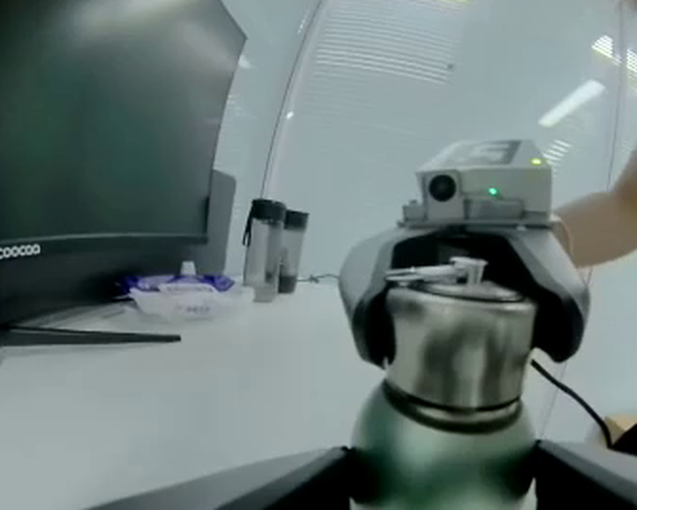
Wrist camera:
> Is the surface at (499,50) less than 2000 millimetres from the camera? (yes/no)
yes
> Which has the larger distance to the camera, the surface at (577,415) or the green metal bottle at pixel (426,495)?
the surface at (577,415)
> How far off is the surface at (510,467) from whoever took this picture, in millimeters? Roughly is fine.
64 millimetres
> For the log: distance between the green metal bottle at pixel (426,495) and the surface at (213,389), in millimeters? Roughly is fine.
234 millimetres
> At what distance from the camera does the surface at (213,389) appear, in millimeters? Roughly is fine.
257 millimetres
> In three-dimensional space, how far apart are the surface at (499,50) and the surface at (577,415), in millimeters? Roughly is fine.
1387 millimetres
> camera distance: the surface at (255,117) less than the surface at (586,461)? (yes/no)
no
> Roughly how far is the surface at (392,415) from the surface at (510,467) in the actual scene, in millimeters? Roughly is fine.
46 millimetres
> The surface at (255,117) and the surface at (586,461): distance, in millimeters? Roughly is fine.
1015 millimetres
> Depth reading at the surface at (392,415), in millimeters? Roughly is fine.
84 millimetres
